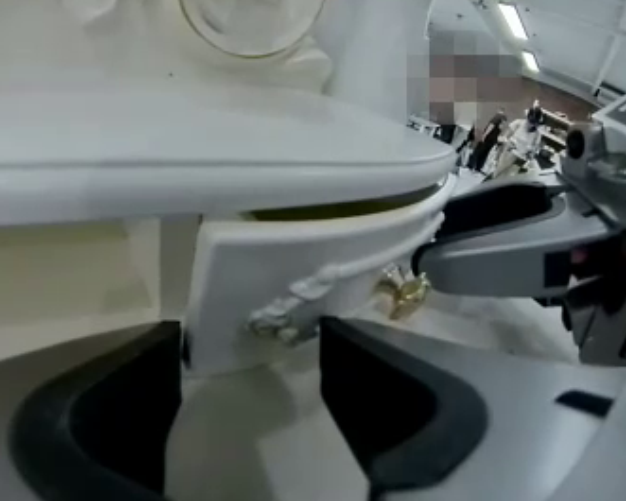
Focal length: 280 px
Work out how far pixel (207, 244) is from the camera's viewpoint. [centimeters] Approximately 6.7 cm.
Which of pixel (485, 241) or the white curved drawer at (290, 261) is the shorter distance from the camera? It's the white curved drawer at (290, 261).
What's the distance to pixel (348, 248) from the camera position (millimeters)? Around 95 mm.
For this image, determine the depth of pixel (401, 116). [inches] Maybe 10.1 in.
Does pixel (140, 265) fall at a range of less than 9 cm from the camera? no
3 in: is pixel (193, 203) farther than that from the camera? no
